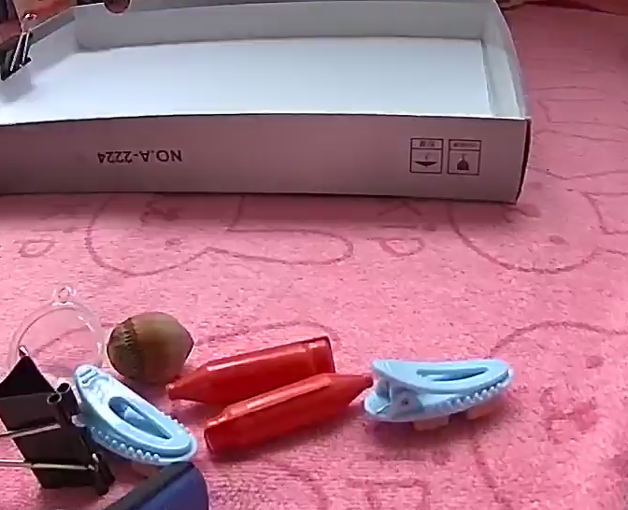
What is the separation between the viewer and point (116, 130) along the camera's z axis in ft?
0.890

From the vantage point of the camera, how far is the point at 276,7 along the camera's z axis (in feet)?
1.488

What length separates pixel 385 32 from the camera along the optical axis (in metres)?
0.448

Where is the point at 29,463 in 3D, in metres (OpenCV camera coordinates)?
(-0.072, 0.049, 0.158)

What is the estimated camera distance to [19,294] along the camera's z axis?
23.2 centimetres

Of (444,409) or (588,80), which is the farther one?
(588,80)

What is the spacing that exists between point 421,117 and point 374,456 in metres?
0.131

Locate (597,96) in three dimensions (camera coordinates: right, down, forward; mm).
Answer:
(155, -91, 360)

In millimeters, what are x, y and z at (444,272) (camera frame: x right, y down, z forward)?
(43, 6, 228)

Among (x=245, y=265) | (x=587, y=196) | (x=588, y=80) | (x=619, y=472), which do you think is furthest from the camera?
(x=588, y=80)

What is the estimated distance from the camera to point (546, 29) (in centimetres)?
47.3

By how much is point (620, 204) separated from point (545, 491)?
0.150 metres

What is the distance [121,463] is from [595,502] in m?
0.118

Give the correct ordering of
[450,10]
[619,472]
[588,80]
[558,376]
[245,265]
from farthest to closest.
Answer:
[450,10]
[588,80]
[245,265]
[558,376]
[619,472]

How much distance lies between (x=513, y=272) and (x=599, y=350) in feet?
0.149

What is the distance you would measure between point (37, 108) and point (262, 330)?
25.4cm

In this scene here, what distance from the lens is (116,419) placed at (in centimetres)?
16.5

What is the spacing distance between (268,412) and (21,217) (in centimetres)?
16.6

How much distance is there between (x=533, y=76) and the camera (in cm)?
38.8

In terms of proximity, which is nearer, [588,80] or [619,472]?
[619,472]

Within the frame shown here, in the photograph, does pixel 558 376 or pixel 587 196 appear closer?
pixel 558 376

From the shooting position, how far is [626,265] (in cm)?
22.6

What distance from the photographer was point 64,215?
276mm
